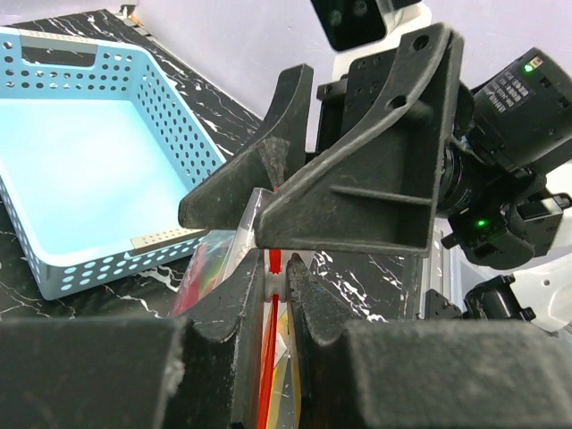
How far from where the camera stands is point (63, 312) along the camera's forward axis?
0.302m

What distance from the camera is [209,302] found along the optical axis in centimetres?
9.0

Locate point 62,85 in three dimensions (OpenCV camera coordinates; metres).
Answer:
(-0.272, -0.165, 0.433)

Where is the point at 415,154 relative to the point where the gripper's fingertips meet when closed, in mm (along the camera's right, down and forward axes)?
(61, -46, 4)

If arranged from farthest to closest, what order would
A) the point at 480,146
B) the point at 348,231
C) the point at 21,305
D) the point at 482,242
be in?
1. the point at 21,305
2. the point at 482,242
3. the point at 480,146
4. the point at 348,231

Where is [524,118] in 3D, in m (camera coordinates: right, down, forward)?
(0.136, -0.055, 0.192)

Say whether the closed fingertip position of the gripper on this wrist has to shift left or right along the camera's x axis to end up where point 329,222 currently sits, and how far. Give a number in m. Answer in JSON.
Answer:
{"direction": "right", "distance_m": 0.020}

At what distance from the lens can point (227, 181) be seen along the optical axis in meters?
0.167

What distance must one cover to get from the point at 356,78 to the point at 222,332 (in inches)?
6.58

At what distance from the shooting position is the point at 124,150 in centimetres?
44.7

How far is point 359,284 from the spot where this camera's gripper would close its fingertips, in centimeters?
39.3

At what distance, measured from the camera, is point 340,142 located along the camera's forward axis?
135 millimetres

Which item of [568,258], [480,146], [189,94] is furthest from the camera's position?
[189,94]

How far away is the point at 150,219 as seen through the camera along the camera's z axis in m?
0.404

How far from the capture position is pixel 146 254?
1.056ft

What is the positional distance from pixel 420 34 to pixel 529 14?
19.58 inches

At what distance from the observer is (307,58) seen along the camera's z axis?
2.070 feet

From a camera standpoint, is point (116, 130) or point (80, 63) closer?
point (116, 130)

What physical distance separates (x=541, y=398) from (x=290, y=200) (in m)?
0.093

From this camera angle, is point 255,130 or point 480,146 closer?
point 480,146

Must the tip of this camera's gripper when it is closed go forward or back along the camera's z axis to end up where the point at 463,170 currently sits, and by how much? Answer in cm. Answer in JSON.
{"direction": "forward", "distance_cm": 6.8}

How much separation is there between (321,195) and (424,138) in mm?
60

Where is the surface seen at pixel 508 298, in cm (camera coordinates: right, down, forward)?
(27.7, 9.9, 41.8)

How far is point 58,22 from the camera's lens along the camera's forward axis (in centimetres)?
54.8

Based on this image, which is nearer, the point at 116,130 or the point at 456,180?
the point at 456,180

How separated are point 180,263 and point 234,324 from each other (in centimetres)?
33.3

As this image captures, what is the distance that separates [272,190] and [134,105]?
1.339ft
